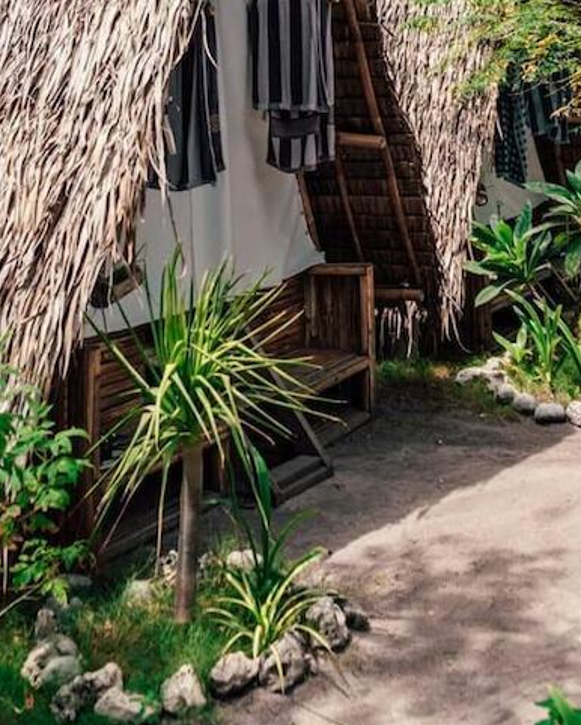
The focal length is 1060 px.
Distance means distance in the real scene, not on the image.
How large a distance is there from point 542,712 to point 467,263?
4184 millimetres

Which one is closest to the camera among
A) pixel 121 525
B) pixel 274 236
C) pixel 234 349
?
pixel 234 349

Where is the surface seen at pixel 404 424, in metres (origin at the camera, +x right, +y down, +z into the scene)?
(0.72, 0.39, 6.75)

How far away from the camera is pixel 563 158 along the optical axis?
381 inches

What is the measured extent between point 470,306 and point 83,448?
412 centimetres

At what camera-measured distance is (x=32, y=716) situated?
11.9 feet

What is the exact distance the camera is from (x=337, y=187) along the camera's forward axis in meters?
6.77

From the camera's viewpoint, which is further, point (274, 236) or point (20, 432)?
point (274, 236)

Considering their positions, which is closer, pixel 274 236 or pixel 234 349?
pixel 234 349

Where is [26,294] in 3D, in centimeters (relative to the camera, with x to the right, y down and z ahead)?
(-98, -27, 406)

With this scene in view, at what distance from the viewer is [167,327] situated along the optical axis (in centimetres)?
396

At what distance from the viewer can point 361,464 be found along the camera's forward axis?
6079 mm

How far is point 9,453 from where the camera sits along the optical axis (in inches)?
141

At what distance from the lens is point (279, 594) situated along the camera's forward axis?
3.98m

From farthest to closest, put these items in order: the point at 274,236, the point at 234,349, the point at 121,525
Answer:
the point at 274,236
the point at 121,525
the point at 234,349

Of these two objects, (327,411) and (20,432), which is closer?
(20,432)

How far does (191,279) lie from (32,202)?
118 centimetres

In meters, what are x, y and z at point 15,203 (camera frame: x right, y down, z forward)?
(-1.07, -0.63, 4.21)

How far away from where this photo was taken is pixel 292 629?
3.98 metres

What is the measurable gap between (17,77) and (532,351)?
420 cm

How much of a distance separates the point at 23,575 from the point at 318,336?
3.57 metres

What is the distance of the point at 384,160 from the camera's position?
6.47 meters

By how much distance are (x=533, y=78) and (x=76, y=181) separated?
4406 mm
